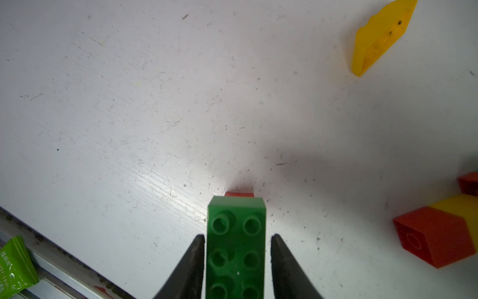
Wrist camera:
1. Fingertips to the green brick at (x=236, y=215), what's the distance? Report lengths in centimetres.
2.2
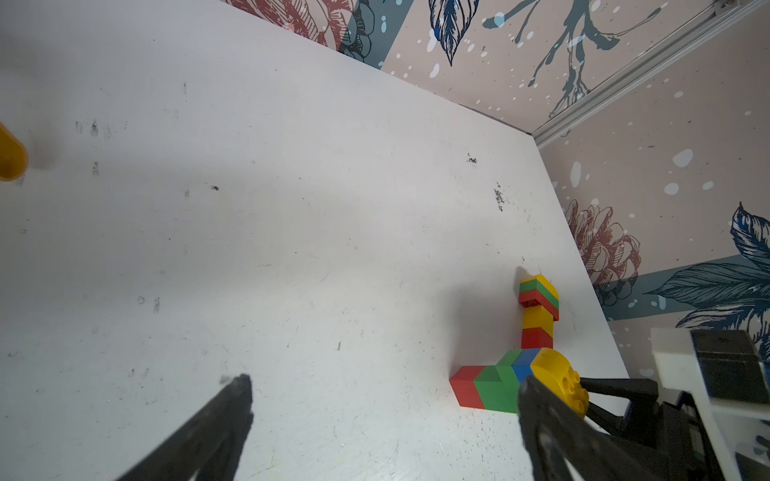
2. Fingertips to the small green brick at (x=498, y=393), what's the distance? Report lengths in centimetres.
24.3
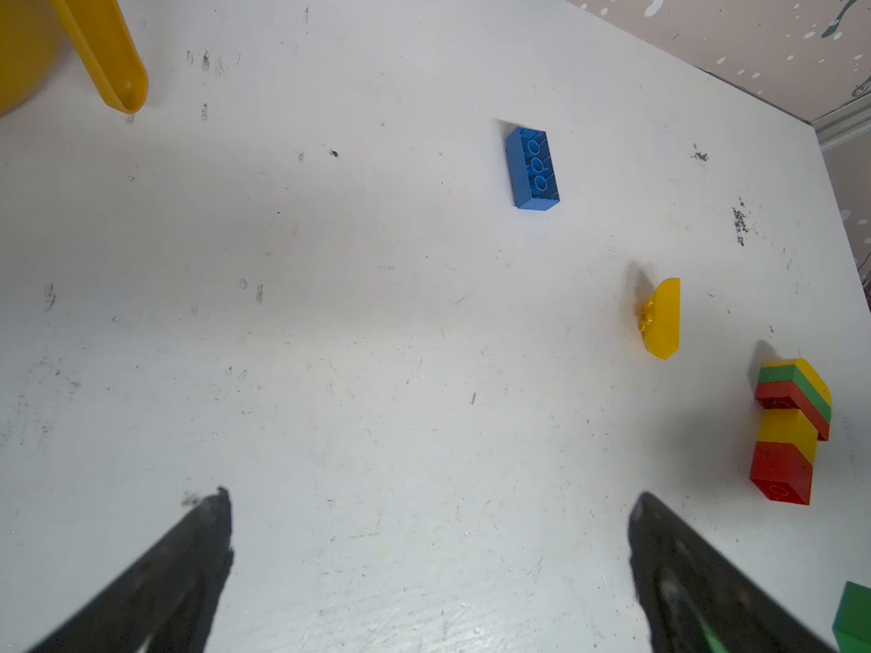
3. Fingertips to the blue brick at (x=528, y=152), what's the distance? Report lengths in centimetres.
31.0
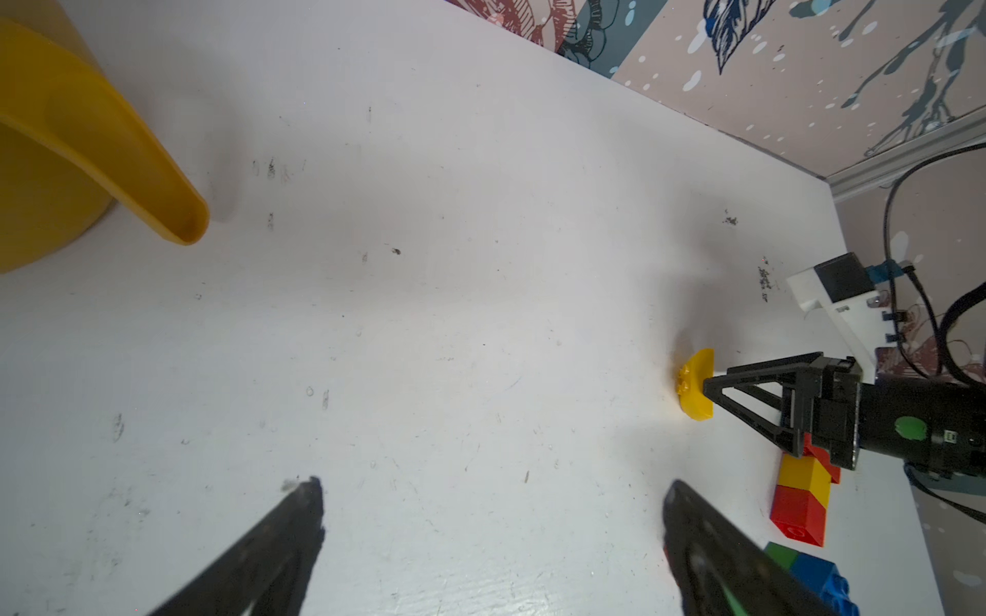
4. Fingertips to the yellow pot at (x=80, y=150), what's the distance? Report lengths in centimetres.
17.5
